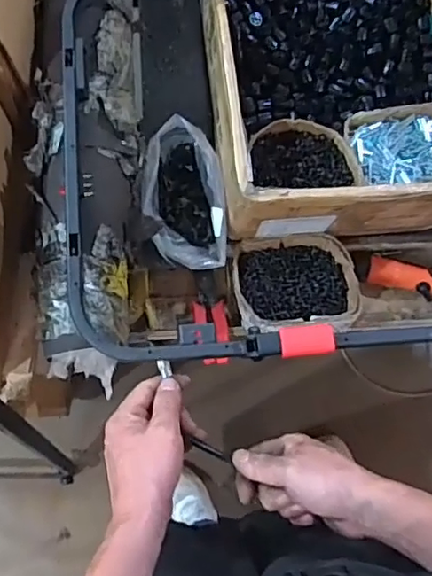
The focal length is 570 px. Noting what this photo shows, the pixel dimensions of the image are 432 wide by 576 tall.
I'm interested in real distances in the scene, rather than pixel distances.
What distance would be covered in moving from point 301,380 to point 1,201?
1.004 metres

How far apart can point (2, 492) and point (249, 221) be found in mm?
1065

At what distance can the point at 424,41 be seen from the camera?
87.5 centimetres

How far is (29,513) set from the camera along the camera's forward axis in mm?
1434

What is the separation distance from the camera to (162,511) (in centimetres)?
53.5

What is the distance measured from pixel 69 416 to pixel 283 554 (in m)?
0.907

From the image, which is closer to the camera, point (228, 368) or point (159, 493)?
point (159, 493)

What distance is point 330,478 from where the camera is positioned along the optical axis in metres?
0.560

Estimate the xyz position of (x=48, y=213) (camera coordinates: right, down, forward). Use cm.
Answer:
(-20.3, -9.2, 67.1)

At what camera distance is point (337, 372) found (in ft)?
5.050

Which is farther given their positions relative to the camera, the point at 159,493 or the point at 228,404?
the point at 228,404

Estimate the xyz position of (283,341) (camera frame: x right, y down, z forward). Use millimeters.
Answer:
(65, 50, 585)

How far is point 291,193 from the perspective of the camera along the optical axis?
2.301 ft

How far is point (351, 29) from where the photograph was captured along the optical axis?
87.5 cm

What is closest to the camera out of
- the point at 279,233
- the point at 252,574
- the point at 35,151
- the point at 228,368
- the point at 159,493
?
the point at 159,493

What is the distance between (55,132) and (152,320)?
32.3 cm

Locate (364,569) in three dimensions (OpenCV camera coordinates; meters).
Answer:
(0.119, 0.228, 0.517)

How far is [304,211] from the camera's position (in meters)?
0.739

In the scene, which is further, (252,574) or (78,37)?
(78,37)

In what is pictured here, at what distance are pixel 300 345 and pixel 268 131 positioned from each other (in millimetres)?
379

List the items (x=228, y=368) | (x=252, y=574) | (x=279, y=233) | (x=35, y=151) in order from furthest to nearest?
1. (x=228, y=368)
2. (x=279, y=233)
3. (x=35, y=151)
4. (x=252, y=574)

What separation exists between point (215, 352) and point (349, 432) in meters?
1.035

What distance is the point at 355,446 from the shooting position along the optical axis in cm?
154.6
